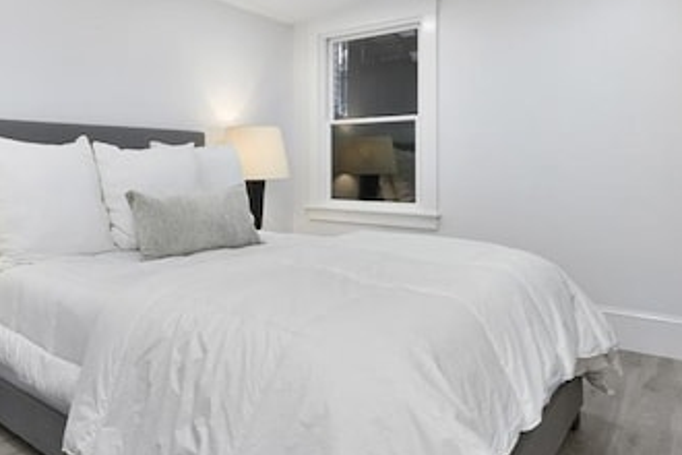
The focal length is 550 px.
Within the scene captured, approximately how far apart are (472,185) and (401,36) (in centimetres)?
131

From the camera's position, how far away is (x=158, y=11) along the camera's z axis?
11.0 ft

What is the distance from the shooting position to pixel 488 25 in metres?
3.96

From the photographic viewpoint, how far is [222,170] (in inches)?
118

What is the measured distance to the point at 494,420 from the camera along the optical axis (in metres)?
1.49

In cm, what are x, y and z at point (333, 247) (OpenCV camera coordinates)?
(-6, 8, 243)

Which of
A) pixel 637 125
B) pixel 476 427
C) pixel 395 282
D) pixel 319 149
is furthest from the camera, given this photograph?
pixel 319 149

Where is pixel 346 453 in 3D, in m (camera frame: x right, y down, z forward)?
(-0.01, 0.43, 1.13)

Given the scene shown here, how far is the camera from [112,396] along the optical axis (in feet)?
4.92

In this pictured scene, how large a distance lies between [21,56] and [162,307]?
1.94 m

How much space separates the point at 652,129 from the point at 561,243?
841mm

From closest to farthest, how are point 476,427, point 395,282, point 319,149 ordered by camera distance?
point 476,427 < point 395,282 < point 319,149

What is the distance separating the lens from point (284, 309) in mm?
1460

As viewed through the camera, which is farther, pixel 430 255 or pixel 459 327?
pixel 430 255

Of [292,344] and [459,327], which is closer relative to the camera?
[292,344]

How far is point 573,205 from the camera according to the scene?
12.6 ft

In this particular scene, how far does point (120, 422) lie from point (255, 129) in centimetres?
270

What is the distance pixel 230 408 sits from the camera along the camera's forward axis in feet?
4.20

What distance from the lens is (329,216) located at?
15.6ft

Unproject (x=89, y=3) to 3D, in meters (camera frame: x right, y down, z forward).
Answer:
(-1.48, -1.32, 2.90)

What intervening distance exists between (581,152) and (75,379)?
3.27 metres

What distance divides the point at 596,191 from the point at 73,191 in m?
3.11

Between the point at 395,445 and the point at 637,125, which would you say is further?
the point at 637,125
